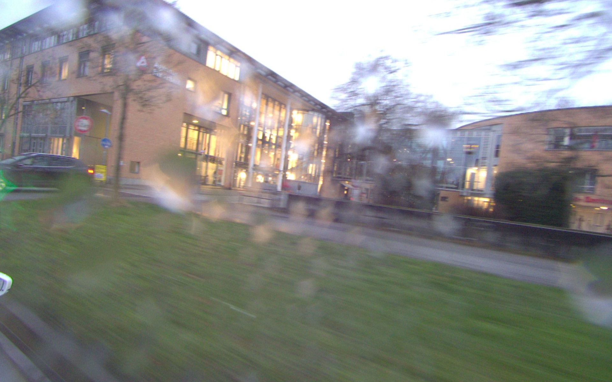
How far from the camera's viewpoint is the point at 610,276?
7.63 m

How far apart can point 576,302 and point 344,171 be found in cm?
1598

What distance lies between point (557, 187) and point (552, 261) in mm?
7583

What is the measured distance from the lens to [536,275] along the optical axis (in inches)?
262

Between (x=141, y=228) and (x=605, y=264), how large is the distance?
40.6 feet

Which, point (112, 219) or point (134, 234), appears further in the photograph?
point (112, 219)

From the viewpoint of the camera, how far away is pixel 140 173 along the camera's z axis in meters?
24.6

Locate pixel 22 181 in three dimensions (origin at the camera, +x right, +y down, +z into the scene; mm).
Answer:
(-10654, -656, 11749)

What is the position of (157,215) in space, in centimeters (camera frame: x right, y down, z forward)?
(-433, 46, 913)

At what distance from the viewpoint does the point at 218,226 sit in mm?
8321

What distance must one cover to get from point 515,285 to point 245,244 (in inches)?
197

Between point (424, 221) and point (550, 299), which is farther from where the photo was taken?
point (424, 221)

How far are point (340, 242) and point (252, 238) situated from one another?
2214mm

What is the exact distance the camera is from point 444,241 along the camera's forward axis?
10.8 meters

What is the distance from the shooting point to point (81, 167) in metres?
10.8

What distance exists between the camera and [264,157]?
826 inches

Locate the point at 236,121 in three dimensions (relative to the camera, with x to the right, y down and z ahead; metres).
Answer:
(-7.33, -7.81, 32.80)

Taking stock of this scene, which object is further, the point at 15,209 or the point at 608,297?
the point at 15,209

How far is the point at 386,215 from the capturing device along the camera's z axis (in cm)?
1213

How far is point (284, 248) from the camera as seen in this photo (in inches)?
263

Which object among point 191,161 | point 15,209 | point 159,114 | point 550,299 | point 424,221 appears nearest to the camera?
point 550,299

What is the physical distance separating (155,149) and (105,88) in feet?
51.2

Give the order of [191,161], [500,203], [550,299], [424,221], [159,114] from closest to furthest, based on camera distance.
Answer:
[550,299]
[424,221]
[500,203]
[159,114]
[191,161]
